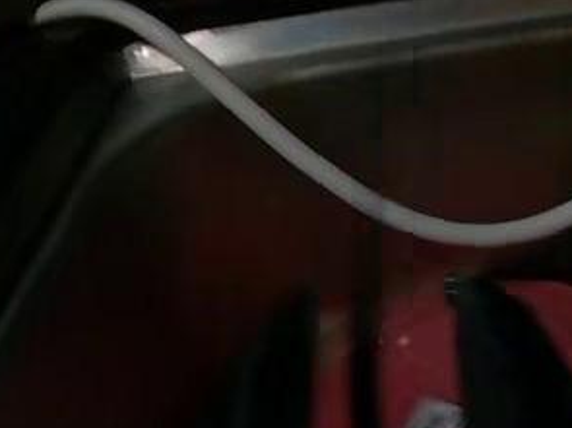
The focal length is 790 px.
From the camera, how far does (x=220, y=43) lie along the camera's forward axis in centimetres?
36.3

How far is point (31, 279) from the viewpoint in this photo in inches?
10.74

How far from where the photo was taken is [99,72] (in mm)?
356

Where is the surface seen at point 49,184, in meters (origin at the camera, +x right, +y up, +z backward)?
(-0.090, 0.012, -0.300)

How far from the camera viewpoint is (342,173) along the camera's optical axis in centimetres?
33.9

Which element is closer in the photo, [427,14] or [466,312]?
[466,312]

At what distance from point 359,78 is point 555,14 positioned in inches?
3.55

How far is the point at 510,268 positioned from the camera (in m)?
0.386

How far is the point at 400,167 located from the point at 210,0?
0.120 meters

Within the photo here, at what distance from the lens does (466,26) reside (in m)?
0.338

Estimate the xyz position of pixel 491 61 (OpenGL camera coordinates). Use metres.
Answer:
(0.092, 0.069, -0.339)

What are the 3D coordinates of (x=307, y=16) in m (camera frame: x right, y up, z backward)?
(0.010, 0.092, -0.355)

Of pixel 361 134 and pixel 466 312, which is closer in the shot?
pixel 466 312

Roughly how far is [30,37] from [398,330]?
229 mm

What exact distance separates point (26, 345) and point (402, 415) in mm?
171

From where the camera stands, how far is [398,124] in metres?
0.357

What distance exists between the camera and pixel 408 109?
35.3 cm

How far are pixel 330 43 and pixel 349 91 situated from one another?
0.94 inches

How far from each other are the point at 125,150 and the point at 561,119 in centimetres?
19.7

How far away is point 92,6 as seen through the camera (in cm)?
36.2
